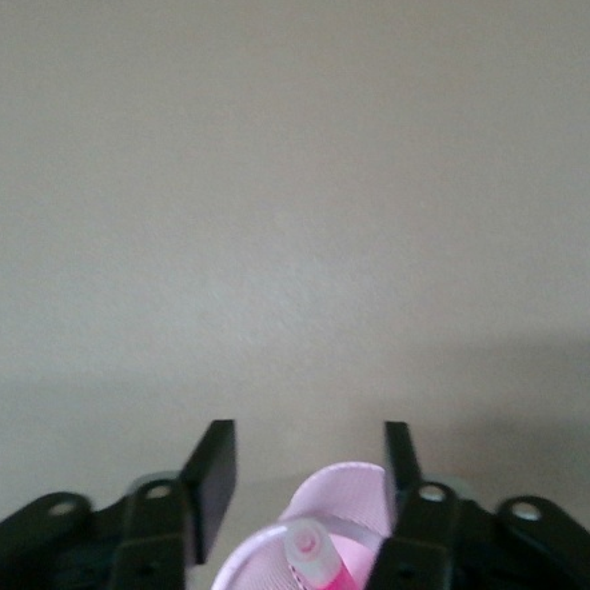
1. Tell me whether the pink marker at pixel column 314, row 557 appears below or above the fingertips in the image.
Below.
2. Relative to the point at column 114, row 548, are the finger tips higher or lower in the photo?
Higher.
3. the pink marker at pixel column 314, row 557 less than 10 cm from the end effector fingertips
Yes.
